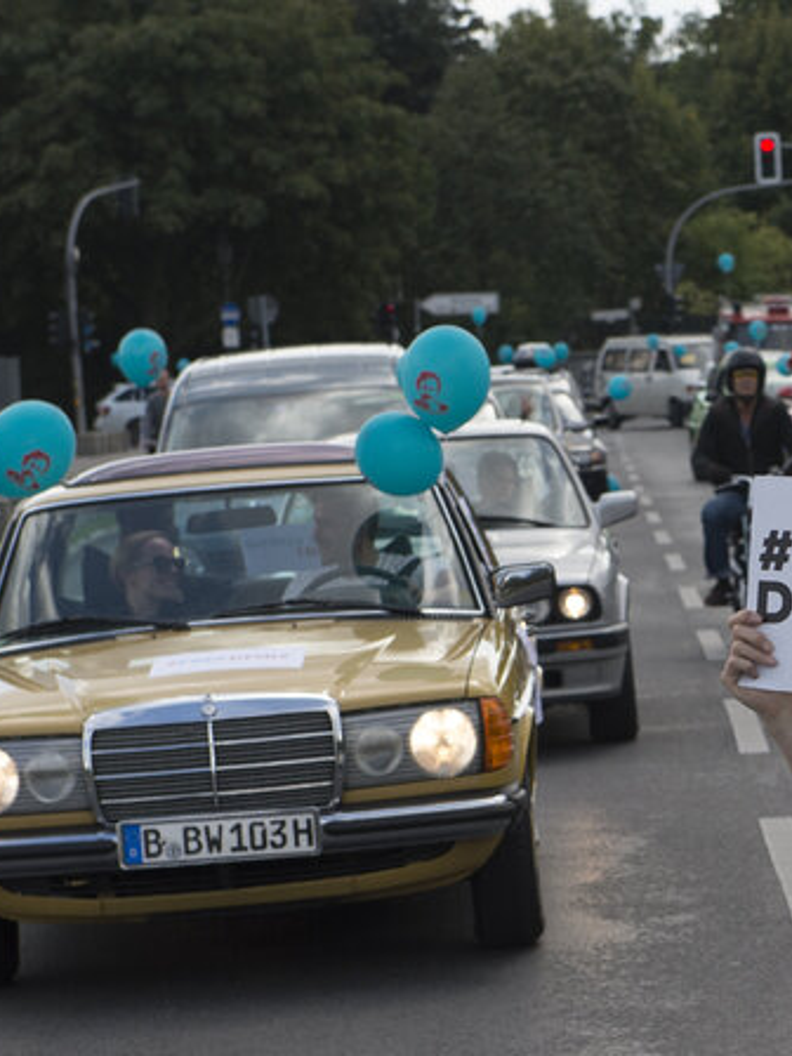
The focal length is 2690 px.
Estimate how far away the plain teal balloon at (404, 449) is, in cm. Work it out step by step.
Opposite edges: (355, 454), (443, 454)
Real size ~ 28.1 cm
Apparent size = 443 - 355 = 88 px
Distance = focal length * real size / apparent size = 2690 * 28.1 / 88 = 859.0 cm
